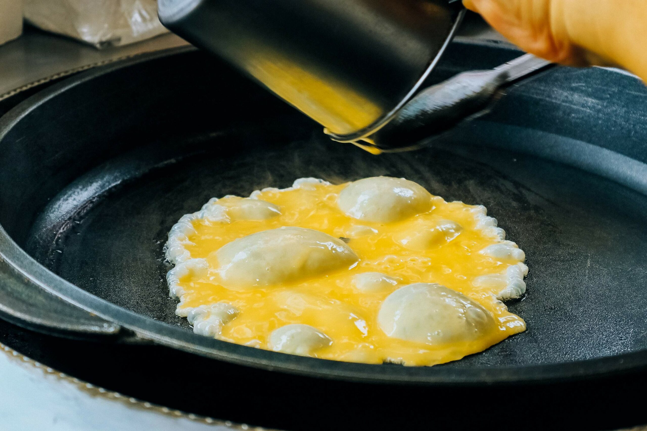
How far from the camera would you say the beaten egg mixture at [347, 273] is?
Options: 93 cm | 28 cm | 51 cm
51 cm

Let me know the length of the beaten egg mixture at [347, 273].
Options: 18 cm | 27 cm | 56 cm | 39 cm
18 cm

